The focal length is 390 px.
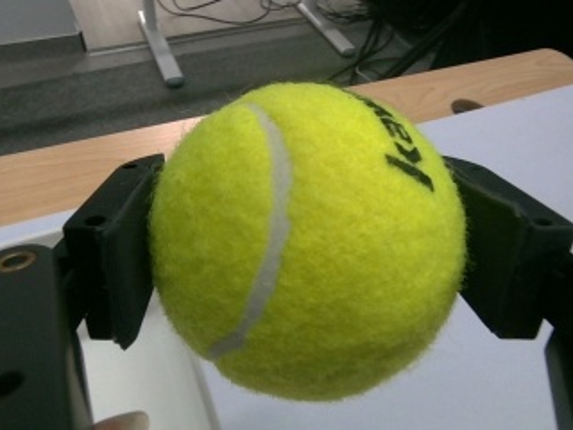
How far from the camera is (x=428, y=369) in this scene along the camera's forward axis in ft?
0.857

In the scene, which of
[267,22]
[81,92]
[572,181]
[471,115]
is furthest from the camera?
[267,22]

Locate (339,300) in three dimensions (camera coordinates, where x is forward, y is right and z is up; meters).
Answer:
(0.067, 0.009, -0.015)

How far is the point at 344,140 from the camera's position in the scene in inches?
2.80

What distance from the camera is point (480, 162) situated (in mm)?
400

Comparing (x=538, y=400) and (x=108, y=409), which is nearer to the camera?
(x=108, y=409)

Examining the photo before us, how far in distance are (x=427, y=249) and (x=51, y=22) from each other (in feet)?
6.245

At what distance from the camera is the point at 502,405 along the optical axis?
0.253m

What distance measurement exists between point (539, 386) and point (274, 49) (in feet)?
5.879

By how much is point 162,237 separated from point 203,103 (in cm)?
150.6

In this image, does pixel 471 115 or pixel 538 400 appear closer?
pixel 538 400

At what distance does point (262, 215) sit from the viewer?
2.67 inches

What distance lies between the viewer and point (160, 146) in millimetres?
384

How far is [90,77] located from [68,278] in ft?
5.521

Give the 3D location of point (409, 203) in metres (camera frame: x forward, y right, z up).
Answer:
(0.070, 0.022, 0.002)

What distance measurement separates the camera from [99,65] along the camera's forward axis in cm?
154.3

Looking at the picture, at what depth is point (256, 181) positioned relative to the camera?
69mm

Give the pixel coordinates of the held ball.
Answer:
[308, 239]
